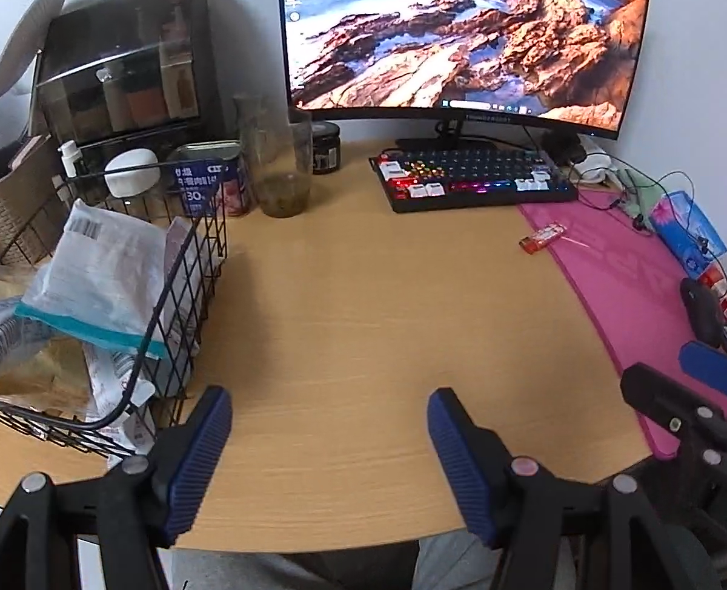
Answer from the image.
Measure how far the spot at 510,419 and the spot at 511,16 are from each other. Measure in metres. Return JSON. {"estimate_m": 0.466}
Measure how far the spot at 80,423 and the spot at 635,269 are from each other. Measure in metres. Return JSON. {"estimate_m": 0.590}
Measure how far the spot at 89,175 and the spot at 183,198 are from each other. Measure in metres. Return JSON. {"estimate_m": 0.130}
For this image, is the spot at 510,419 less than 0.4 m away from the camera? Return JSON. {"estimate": true}
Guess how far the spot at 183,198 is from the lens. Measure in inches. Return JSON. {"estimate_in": 16.5}
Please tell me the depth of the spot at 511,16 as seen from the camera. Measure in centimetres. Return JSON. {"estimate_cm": 35.0}
